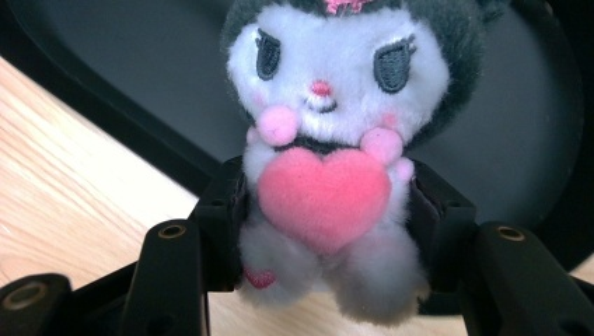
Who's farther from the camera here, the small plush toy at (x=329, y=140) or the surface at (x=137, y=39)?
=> the surface at (x=137, y=39)
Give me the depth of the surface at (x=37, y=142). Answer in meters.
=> 0.15 m
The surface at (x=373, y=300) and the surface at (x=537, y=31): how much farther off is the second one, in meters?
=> 0.07 m
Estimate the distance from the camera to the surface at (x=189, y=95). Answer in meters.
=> 0.14 m
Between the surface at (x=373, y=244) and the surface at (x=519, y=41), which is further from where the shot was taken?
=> the surface at (x=519, y=41)
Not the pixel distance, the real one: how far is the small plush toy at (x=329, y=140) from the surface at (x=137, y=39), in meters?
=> 0.12 m
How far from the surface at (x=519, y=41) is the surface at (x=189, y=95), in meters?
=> 0.15 m
